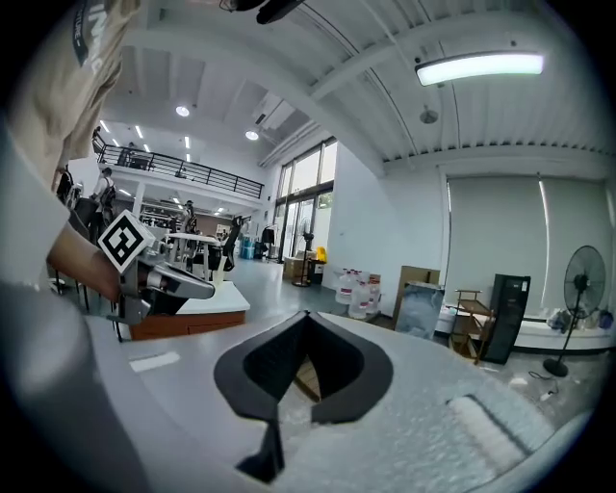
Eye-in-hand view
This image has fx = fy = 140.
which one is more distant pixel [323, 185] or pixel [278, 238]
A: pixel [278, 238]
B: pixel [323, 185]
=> A
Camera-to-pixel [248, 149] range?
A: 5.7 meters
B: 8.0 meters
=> A
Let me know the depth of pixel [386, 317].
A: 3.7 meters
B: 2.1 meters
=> B
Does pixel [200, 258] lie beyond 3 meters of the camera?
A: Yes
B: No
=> B
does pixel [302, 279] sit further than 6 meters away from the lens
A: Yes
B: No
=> B
